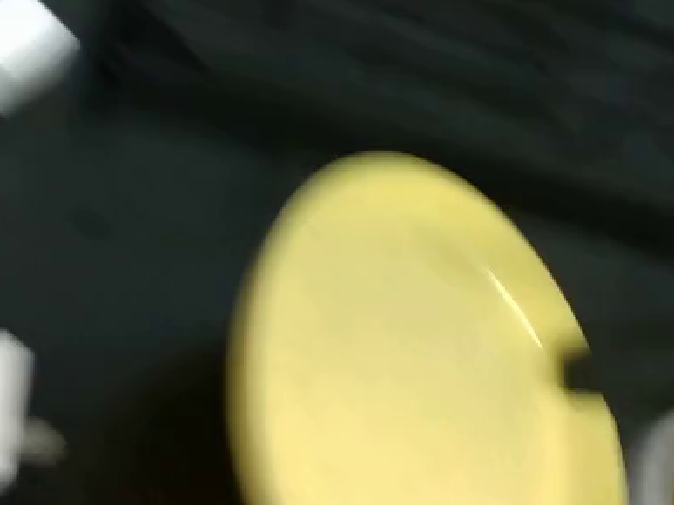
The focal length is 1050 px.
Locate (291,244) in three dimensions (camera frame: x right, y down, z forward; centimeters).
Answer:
(-1.5, -0.3, 34.9)

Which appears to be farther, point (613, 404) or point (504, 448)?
point (613, 404)

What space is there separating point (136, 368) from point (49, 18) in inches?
5.97

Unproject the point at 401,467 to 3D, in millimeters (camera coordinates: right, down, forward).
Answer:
(22, 74, 363)

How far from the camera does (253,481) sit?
304 mm

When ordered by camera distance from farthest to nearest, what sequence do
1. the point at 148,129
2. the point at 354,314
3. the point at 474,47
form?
the point at 474,47 → the point at 148,129 → the point at 354,314

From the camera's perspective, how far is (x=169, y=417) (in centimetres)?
41.6

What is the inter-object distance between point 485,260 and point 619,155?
0.186 m

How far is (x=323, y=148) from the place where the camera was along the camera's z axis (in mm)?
511

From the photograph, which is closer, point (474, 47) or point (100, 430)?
point (100, 430)

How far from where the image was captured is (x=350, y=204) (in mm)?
383

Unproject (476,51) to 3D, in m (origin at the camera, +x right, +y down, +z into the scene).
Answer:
(0.075, -0.109, 0.567)

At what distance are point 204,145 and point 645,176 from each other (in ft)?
0.831

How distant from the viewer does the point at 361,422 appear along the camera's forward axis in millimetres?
358

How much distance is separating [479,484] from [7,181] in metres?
0.221

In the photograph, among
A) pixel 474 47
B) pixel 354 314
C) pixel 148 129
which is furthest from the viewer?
pixel 474 47

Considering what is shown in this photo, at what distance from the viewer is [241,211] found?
18.66 inches

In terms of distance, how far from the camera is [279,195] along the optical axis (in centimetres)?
48.8

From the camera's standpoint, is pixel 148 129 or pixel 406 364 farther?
pixel 148 129

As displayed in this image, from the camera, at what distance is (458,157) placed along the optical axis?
529mm

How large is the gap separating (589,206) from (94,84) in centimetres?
26.7

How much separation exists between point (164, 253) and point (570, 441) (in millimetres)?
184

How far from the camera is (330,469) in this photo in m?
0.340
